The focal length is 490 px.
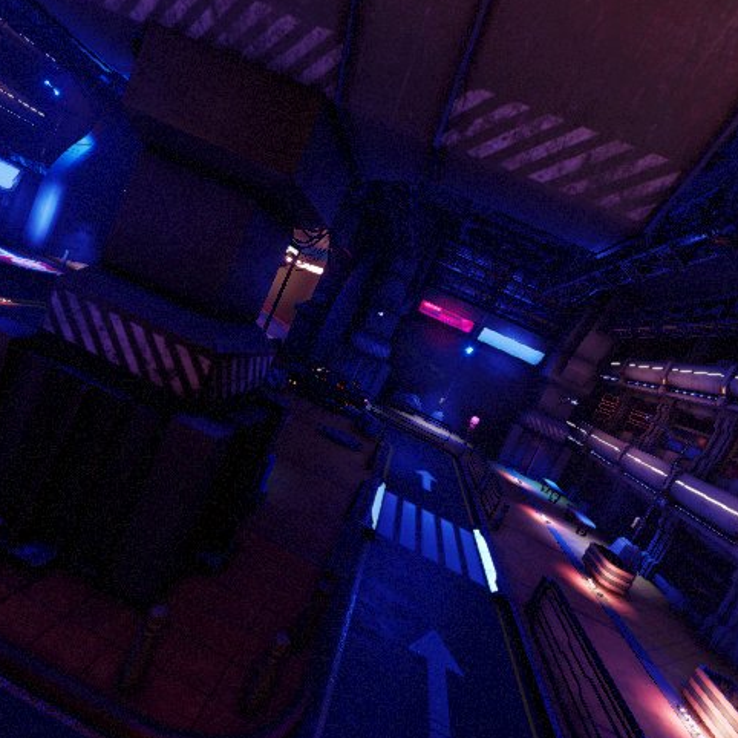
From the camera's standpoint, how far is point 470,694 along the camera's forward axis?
8.51m

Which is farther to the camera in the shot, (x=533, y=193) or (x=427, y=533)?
(x=427, y=533)

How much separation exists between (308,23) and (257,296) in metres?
4.25

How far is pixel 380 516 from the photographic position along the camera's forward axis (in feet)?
47.8

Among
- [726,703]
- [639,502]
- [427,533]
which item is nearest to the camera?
[726,703]

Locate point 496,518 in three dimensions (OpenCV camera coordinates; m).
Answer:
(4.56, 5.40, 17.70)

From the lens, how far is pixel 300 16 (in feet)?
19.9

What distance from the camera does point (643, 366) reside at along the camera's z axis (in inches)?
1101

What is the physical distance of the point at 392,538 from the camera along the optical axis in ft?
44.1

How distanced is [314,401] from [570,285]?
13.2 m

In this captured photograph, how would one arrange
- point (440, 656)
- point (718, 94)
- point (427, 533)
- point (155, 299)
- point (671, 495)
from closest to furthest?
1. point (718, 94)
2. point (155, 299)
3. point (440, 656)
4. point (427, 533)
5. point (671, 495)

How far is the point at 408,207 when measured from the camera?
19609 mm

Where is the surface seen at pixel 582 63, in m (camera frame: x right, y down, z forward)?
(2.26, -3.24, 5.39)

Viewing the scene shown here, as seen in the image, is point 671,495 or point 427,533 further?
point 671,495

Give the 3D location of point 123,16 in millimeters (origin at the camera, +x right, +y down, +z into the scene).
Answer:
(-3486, -4973, 6919)

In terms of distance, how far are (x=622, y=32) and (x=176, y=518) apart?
7623 millimetres

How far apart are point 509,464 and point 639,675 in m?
20.8

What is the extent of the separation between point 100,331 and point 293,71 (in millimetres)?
4521

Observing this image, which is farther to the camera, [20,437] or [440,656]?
[440,656]

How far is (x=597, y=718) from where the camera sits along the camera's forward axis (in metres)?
9.21

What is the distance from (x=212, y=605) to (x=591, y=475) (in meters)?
28.1

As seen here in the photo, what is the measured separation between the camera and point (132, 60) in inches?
345

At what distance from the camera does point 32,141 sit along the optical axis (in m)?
35.6
